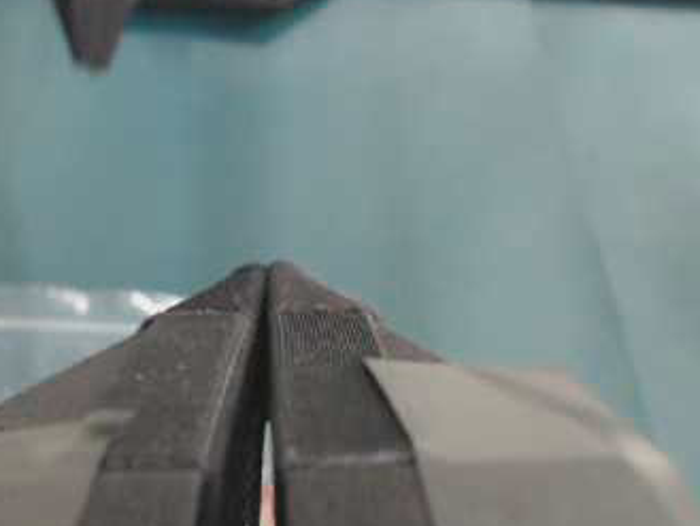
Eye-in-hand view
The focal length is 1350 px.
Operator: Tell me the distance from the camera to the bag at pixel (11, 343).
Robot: Approx. 0.542m.
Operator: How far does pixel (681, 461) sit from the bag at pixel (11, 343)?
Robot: Approx. 0.270m.
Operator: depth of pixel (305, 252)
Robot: Approx. 0.603m.
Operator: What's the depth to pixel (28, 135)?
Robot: Approx. 0.646m.
